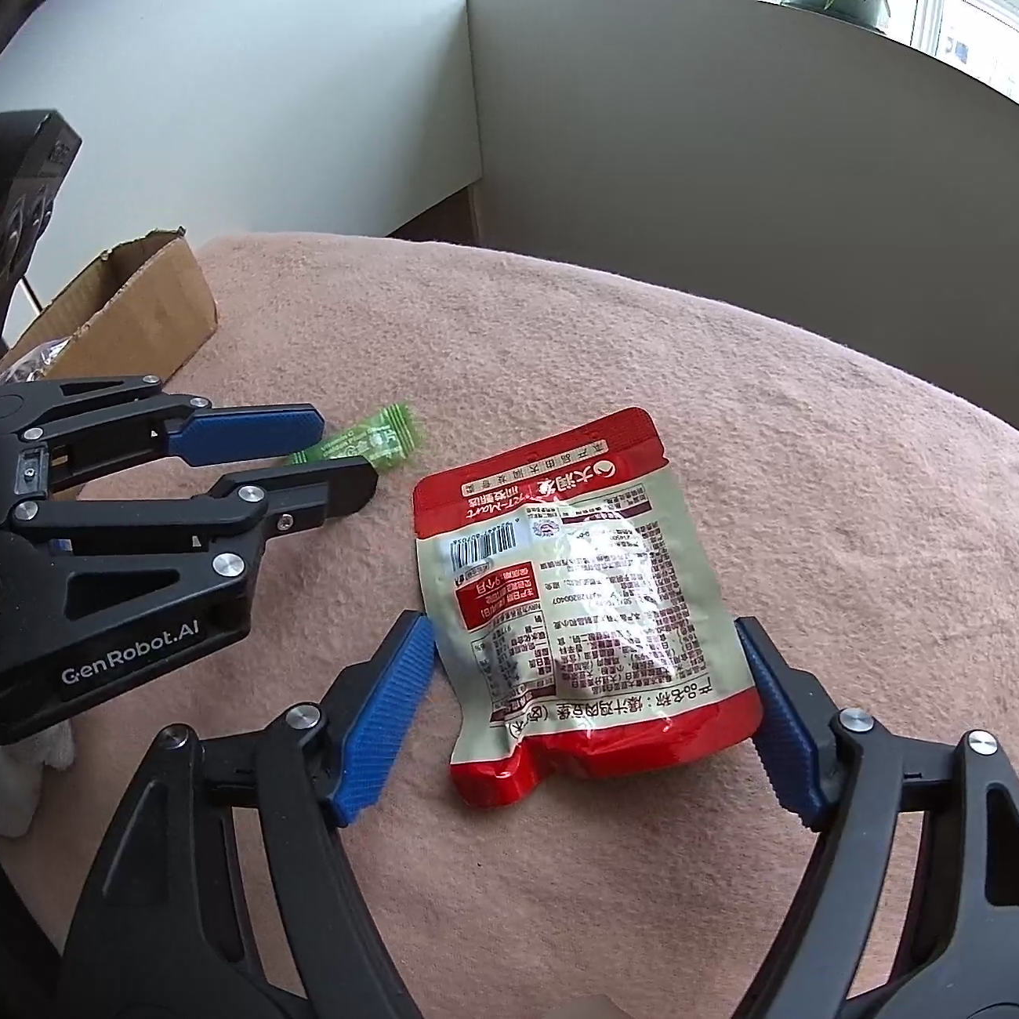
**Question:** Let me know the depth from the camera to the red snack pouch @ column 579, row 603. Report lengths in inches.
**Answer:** That's 4.4 in.

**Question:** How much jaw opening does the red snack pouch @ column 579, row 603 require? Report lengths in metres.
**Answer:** Looks like 0.073 m.

